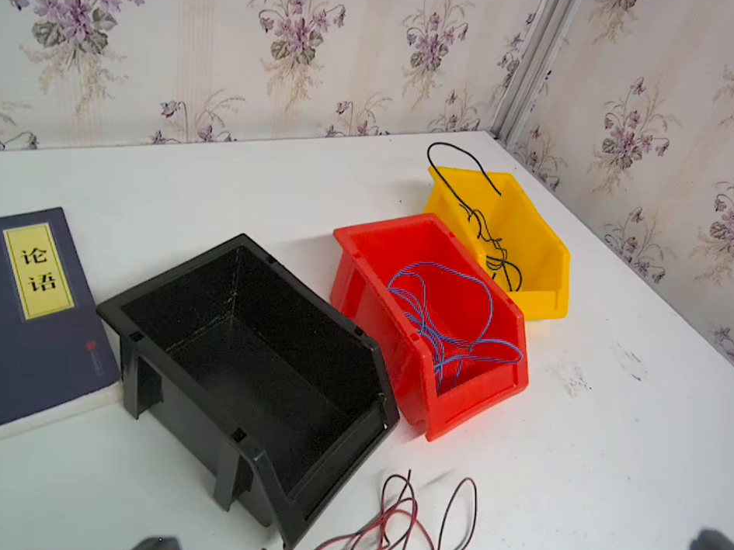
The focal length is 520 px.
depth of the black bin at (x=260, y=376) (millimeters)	417
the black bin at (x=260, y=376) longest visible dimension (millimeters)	186
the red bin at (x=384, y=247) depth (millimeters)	501
